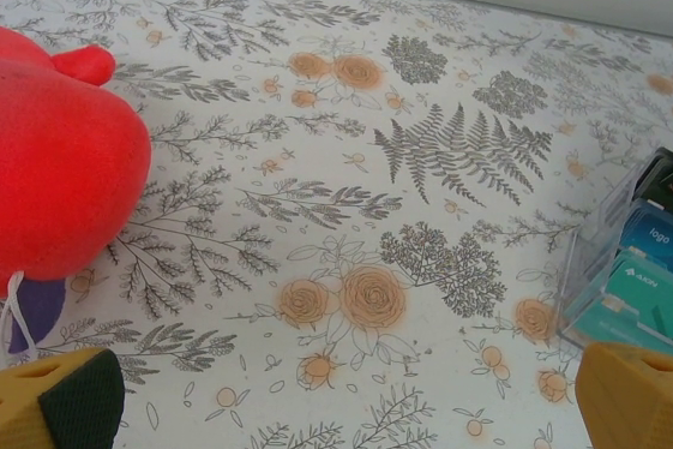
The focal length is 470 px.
Input: What's the minimum gripper opening that fits around the peach rose at (373, 298)?
a. 4 centimetres b. 2 centimetres
Output: a.
Input: camera to the floral cloth distance pls
a. 28 centimetres b. 91 centimetres c. 50 centimetres
Output: a.
